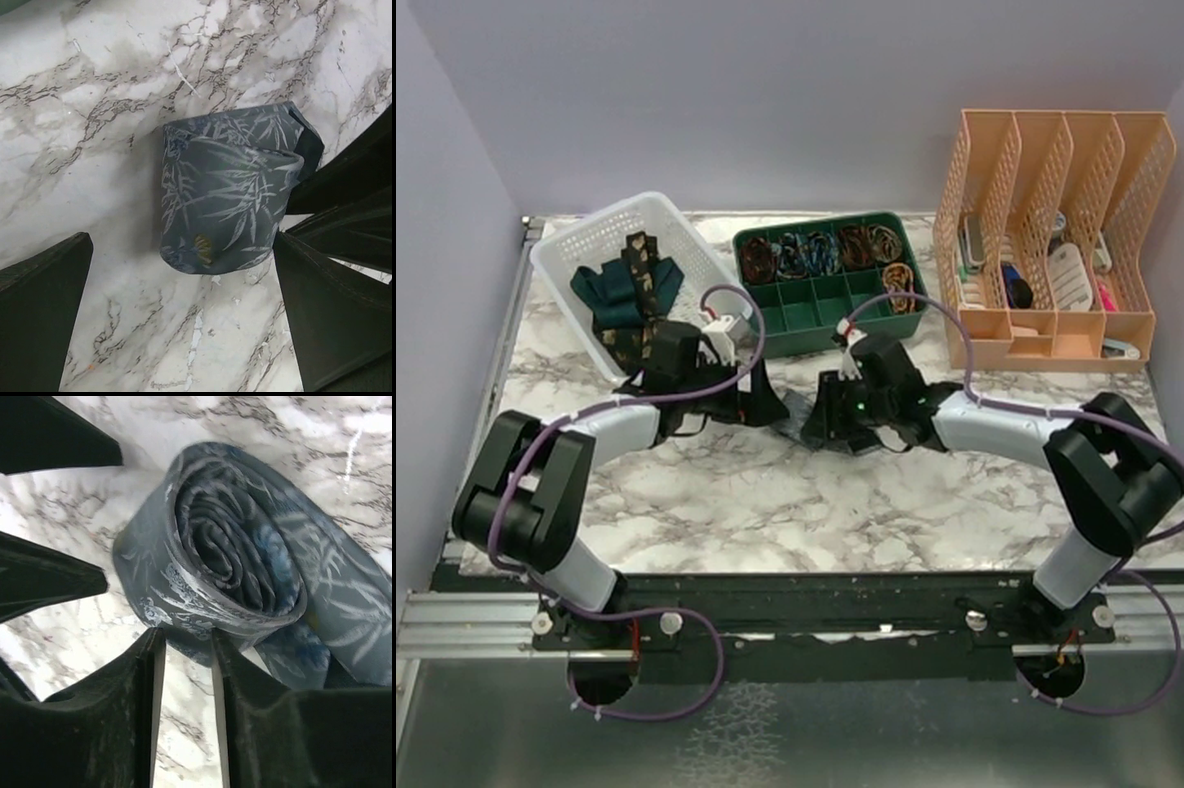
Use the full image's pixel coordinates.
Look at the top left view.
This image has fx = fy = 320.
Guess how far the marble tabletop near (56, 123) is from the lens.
16.4 cm.
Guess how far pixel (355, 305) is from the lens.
7.4 cm.
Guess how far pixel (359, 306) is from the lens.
7.2 cm.
